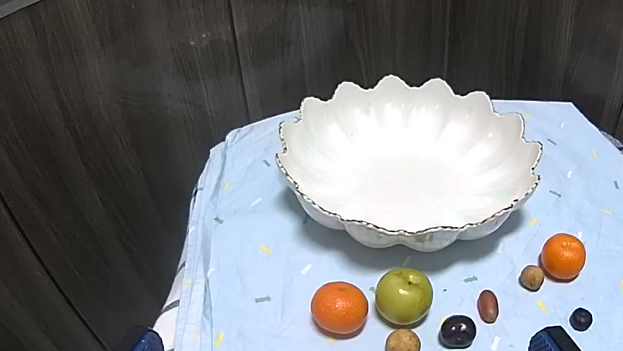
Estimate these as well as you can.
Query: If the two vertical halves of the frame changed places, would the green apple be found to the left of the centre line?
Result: yes
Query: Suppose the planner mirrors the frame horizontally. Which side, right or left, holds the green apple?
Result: left
